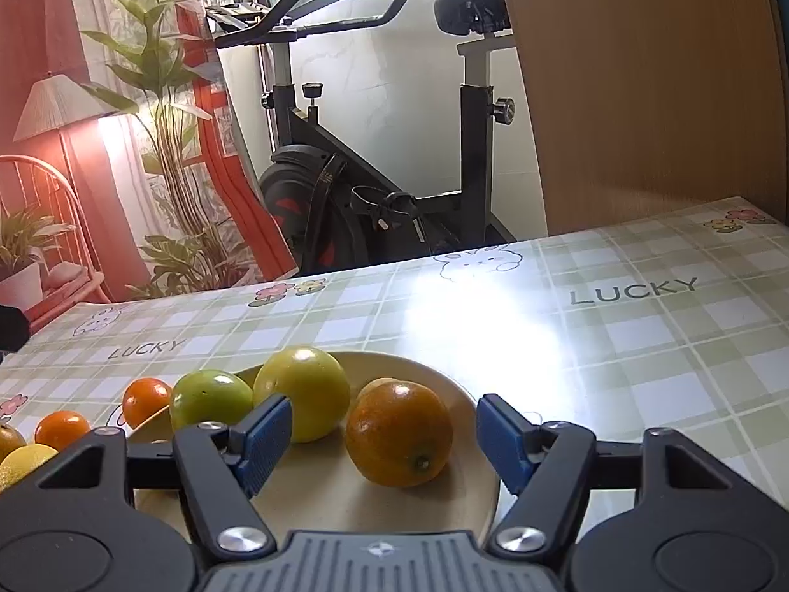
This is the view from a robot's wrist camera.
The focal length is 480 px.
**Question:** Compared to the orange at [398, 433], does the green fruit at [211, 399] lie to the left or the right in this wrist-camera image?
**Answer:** left

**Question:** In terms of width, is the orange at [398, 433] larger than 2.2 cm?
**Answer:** Yes

